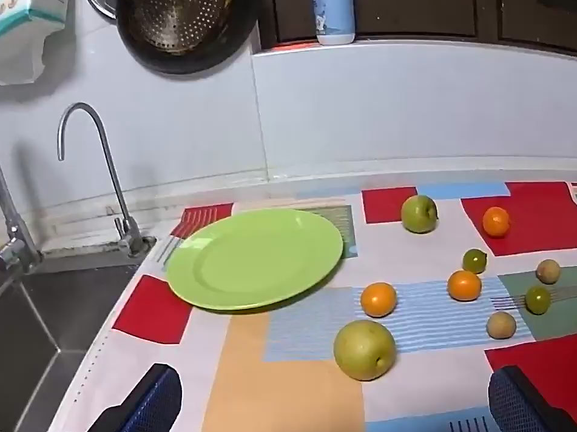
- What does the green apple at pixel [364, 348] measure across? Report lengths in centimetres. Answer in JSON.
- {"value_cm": 4.8}
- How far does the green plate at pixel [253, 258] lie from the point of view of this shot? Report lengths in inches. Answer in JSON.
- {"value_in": 18.2}
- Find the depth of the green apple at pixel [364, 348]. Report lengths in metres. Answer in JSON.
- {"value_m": 0.280}
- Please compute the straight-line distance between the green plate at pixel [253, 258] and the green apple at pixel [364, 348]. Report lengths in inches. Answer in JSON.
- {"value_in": 9.1}
